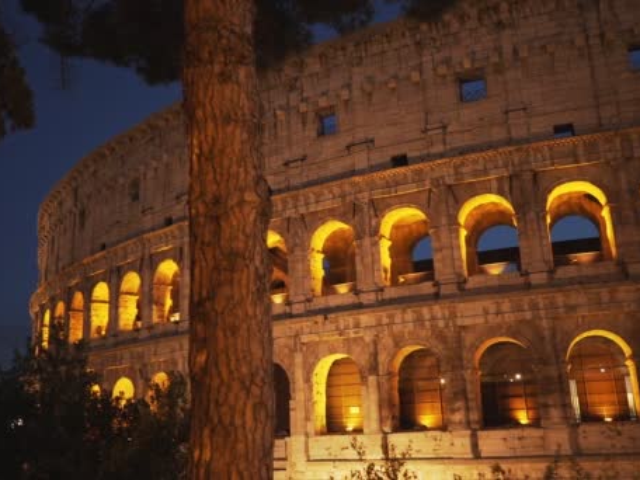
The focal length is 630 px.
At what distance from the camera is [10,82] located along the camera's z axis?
436 inches

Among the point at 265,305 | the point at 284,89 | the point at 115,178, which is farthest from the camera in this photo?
the point at 115,178

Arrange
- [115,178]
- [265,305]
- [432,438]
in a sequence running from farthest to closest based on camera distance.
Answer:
[115,178]
[432,438]
[265,305]

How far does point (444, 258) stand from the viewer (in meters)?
15.9

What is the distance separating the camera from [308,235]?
697 inches

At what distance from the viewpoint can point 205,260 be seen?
4.35 m

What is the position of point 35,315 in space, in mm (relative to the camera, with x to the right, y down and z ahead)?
(-13998, 3697, 30975)

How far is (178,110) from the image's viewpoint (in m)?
21.8

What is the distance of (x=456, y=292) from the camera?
51.1ft

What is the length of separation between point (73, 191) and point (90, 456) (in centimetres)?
2099

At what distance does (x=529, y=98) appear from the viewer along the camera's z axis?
1622 cm

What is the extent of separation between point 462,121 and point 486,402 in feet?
24.1

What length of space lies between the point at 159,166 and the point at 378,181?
8.96 metres

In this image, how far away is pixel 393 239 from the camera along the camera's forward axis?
1906cm

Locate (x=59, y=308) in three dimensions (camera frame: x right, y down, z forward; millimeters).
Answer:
(-10926, 2856, 26411)

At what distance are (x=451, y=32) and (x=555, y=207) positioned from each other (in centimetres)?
548

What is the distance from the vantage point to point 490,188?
16.0m

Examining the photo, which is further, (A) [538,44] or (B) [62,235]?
(B) [62,235]

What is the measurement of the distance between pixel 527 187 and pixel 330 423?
825 cm

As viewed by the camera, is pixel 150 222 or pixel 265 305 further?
pixel 150 222

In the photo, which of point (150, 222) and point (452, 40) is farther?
point (150, 222)

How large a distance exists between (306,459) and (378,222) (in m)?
6.41

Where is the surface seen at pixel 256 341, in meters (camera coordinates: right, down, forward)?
(-0.42, 0.67, 4.18)
